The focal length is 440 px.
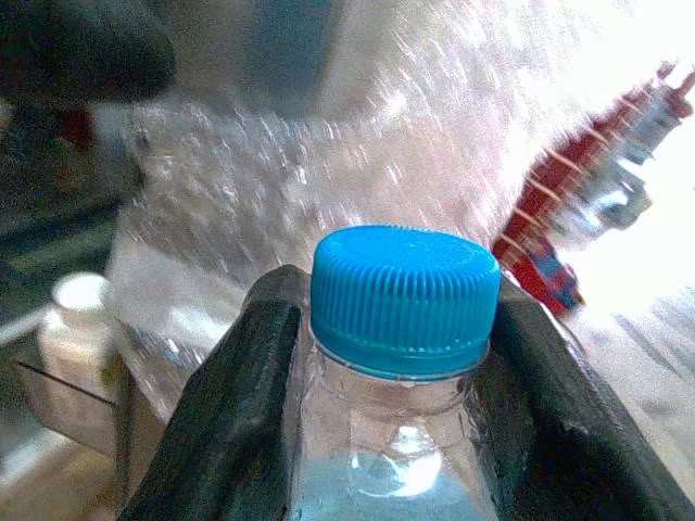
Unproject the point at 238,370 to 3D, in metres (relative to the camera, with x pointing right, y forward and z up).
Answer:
(-0.015, 0.062, -0.016)

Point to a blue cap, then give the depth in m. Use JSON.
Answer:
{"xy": [401, 293], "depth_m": 0.061}

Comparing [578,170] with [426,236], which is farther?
[578,170]

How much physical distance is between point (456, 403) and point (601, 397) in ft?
0.07

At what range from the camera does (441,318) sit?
62mm

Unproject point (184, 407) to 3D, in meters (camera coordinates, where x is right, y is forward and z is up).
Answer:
(-0.023, 0.062, -0.021)

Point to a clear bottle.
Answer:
[396, 433]

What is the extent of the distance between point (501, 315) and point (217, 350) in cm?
4.7

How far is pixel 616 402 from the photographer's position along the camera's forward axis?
61mm

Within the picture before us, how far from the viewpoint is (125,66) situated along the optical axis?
0.288 feet

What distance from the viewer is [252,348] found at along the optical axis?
0.211ft

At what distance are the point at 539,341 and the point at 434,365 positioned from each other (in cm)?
1.7

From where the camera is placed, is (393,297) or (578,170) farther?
(578,170)

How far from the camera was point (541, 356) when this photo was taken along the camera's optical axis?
64mm

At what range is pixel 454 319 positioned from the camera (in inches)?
2.49

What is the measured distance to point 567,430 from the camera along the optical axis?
0.186 feet

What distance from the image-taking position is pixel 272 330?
0.221 ft

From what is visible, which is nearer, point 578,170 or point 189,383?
point 189,383
